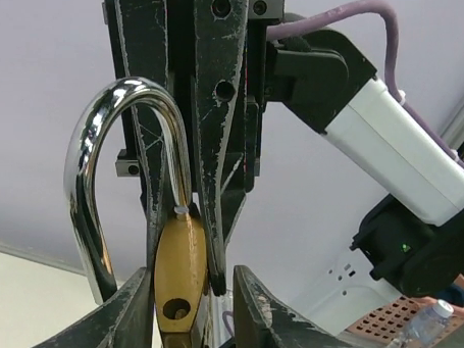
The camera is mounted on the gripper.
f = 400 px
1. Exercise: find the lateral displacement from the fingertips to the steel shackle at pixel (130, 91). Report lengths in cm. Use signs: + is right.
-1.8
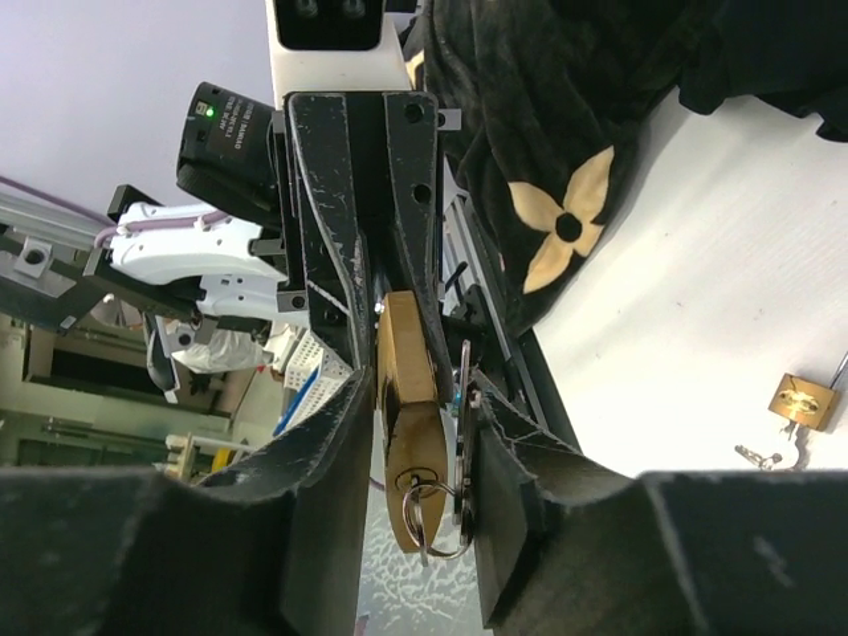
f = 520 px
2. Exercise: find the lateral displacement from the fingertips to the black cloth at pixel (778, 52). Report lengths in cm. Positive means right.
22.3
